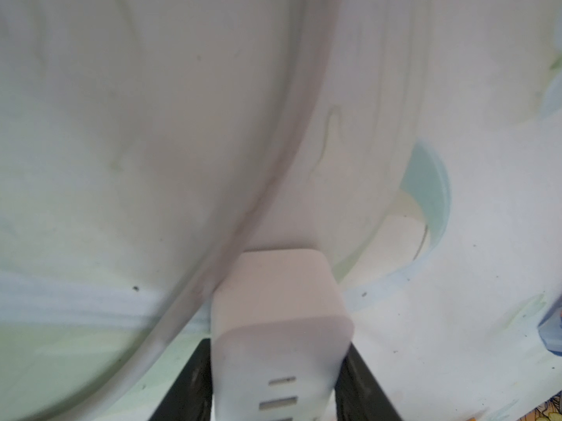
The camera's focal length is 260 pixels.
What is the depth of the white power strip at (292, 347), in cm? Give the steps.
True size ≈ 4.0 cm
Endpoints: (211, 347), (349, 347)
Apparent size = 349 − 211 = 138 px
Distance from the camera = focal length × true size / apparent size = 260 × 4.0 / 138 = 7.5 cm
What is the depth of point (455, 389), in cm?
25.4
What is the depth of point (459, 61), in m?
0.075
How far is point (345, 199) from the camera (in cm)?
8.8
